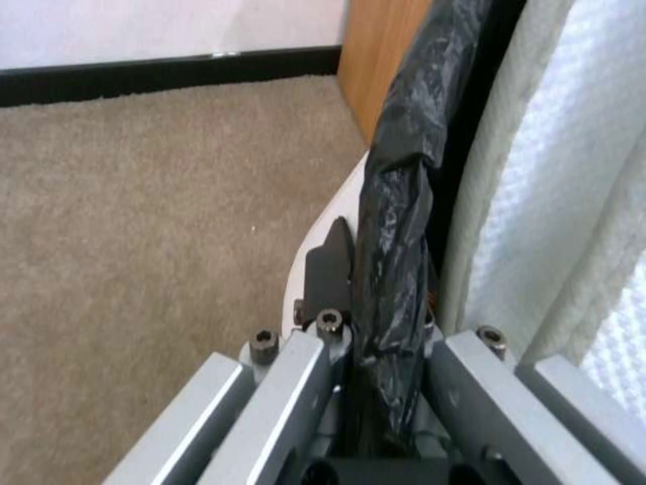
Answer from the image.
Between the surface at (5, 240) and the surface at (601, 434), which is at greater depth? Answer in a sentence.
I'd go with the surface at (5, 240).

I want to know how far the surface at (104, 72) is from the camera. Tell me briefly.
Roughly 57.8 centimetres from the viewpoint.

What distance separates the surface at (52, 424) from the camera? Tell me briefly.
Maybe 37.5 centimetres.

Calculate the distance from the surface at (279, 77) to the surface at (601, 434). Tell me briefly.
Roughly 72.4 centimetres in a straight line.

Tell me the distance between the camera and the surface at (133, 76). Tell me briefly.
Roughly 59.8 centimetres from the viewpoint.

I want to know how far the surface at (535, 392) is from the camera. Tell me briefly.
Somewhere near 8.0 centimetres.

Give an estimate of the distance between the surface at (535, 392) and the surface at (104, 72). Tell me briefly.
Around 71.1 centimetres, point to point.

